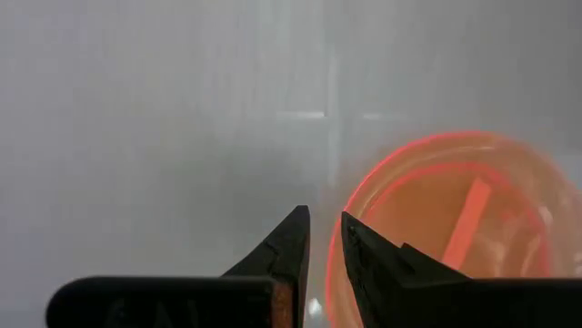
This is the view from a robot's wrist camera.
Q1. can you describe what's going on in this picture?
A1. a black gripper reaches in from the bottom of the view over a plain grey surface. on the right there's a round orange item with a brighter reddish rim and a straight reddish bar across it, partly cut off by the edge of the photo.

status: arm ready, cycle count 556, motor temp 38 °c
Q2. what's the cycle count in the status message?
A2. the cycle count is 556.

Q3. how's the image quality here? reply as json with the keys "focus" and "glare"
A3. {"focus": "blurry", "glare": "some soft reflections on the grey surface"}

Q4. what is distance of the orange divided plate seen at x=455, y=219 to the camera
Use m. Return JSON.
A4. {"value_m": 0.171}

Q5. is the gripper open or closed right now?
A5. slightly open

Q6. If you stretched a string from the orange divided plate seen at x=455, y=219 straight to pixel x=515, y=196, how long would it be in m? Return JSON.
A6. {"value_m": 0.037}

